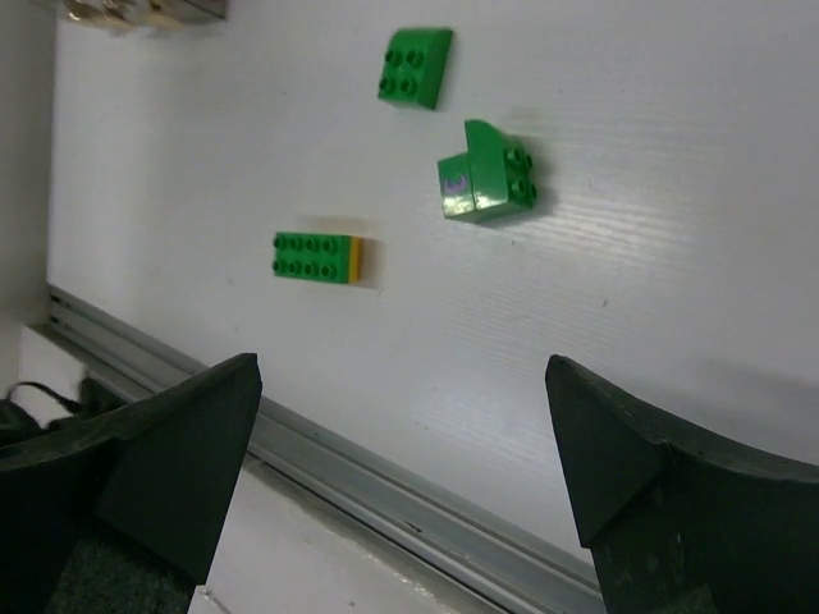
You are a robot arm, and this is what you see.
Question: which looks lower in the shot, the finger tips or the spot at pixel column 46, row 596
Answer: The spot at pixel column 46, row 596.

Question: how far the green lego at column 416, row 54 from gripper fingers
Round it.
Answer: 21 centimetres.

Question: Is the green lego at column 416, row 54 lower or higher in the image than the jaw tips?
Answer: Higher.

